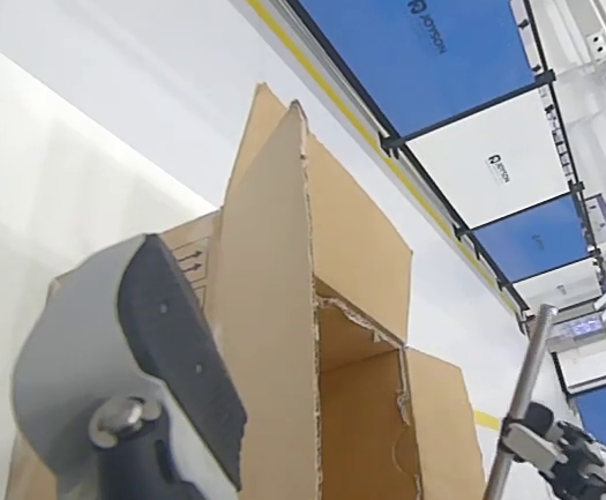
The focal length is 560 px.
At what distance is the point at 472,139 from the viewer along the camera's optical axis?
338.1cm

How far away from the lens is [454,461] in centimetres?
59.5

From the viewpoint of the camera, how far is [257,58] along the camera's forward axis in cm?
240.5

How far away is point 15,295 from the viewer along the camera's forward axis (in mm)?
450

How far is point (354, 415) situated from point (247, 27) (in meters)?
2.126

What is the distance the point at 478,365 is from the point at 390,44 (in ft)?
7.533

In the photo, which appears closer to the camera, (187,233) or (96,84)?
(187,233)

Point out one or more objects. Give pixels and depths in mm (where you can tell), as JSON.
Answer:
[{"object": "box", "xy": [366, 380], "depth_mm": 616}, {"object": "distant rod", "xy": [535, 360]}]

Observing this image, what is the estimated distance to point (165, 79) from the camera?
1830 mm

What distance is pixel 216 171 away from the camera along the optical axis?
1908 mm

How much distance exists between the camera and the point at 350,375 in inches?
24.81

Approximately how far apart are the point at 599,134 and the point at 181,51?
6383 mm

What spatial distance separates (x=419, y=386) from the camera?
60.5cm

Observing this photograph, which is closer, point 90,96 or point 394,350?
point 394,350

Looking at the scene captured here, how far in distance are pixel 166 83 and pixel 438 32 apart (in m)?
1.550

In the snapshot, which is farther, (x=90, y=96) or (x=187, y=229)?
(x=90, y=96)

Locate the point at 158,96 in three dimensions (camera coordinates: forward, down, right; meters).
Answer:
(1.776, -0.456, -0.420)

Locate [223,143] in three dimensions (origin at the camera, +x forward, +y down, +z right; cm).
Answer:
(199.3, -36.2, -26.3)
